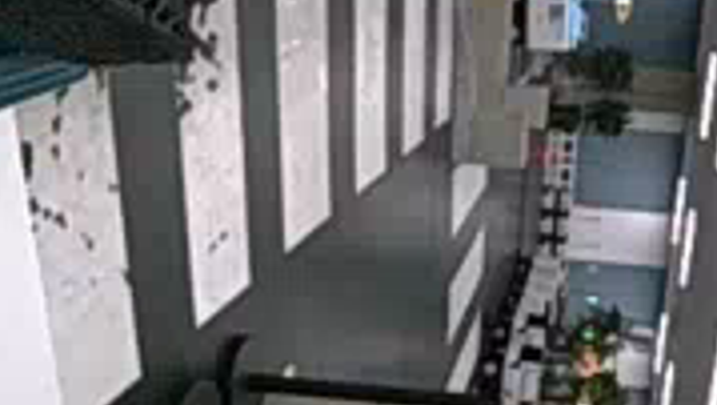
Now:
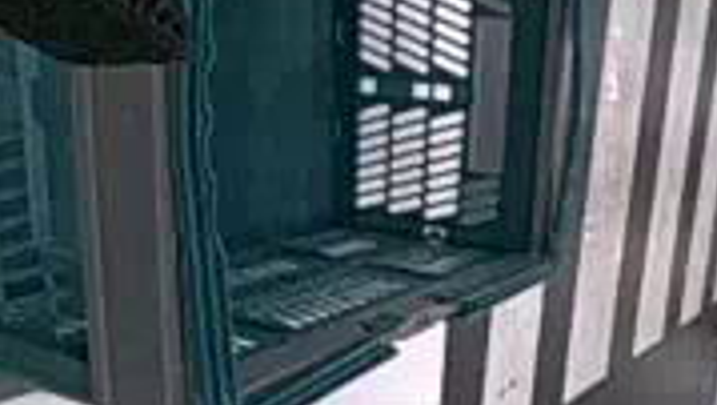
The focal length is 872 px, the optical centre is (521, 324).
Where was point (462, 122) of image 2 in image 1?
out of view
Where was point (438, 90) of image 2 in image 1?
out of view
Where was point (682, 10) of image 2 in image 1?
out of view
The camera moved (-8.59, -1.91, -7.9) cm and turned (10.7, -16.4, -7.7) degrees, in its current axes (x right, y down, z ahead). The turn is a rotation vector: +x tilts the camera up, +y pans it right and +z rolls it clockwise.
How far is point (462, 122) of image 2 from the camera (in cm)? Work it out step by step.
Match in image 1: out of view, so can't triangulate
Depth by eye ≈ 52.7 cm
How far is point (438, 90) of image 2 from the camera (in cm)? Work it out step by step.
Match in image 1: out of view, so can't triangulate
Depth by eye ≈ 53.2 cm
